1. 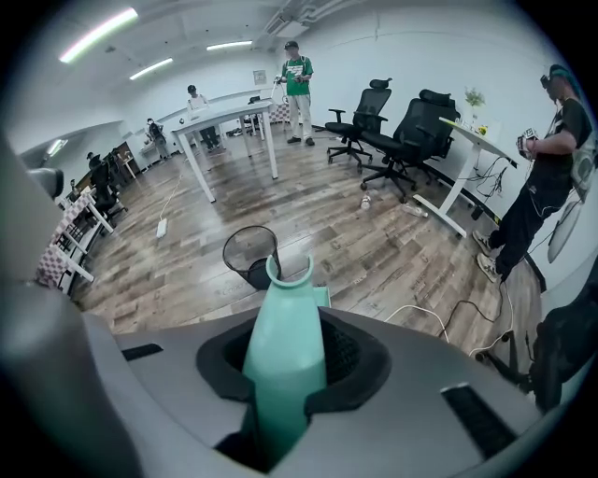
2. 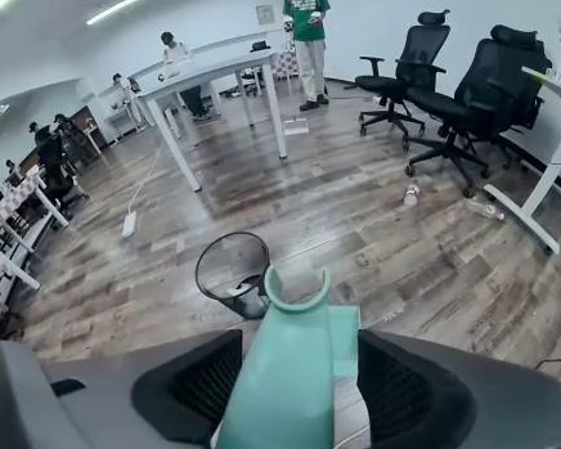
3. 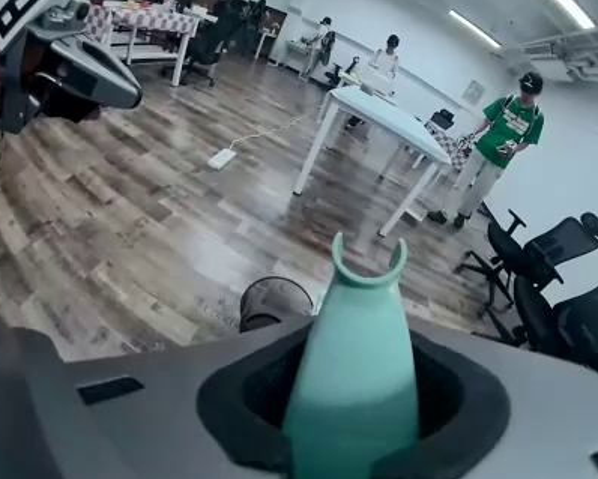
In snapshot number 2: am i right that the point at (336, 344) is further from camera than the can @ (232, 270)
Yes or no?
No.

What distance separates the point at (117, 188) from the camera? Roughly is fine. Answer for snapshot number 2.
193 cm.

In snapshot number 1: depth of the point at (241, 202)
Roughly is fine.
122 cm.

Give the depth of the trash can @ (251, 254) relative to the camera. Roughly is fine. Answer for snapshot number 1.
80 cm.

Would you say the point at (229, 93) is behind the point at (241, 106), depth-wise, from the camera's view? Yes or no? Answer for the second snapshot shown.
Yes.

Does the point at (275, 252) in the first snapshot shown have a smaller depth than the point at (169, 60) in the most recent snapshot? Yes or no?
Yes.

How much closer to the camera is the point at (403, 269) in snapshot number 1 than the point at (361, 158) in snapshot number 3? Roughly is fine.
184 cm.

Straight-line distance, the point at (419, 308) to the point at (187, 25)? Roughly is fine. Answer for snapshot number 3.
304 cm.

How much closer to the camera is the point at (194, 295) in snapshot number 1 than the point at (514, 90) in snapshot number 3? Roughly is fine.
227 cm.

